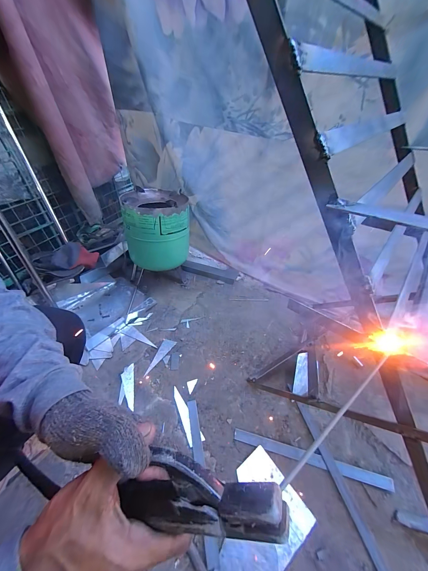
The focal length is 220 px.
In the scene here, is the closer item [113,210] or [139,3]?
[139,3]

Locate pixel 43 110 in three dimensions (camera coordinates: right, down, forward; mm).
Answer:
(-564, -581, 720)

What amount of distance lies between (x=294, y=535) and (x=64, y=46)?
5.105 feet

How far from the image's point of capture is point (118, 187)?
1.259 metres

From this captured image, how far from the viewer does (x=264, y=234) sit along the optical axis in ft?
3.117

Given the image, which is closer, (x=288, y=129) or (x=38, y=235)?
(x=288, y=129)

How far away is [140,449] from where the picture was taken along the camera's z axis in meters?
0.165

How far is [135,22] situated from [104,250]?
81.0 centimetres

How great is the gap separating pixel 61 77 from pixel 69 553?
124.0 centimetres

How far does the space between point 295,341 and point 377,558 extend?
0.480 metres

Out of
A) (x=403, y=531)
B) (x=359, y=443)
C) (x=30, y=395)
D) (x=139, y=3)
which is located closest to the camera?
(x=30, y=395)

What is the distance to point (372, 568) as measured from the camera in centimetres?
39.1

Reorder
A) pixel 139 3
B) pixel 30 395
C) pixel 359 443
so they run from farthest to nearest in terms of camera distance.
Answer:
pixel 139 3 → pixel 359 443 → pixel 30 395

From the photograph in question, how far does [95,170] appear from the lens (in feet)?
3.336

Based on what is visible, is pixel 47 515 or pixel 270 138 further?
pixel 270 138

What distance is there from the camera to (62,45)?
77.4 centimetres

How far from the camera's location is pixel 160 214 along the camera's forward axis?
70.3 centimetres

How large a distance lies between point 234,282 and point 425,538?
83.5cm

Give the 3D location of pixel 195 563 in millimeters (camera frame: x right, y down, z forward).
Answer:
(-33, 508, 393)

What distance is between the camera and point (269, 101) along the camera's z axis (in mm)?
754

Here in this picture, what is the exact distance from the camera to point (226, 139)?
844 mm

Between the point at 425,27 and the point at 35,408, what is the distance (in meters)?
1.088

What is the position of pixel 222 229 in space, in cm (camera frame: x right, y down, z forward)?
(4.0, -25.9, 100.0)
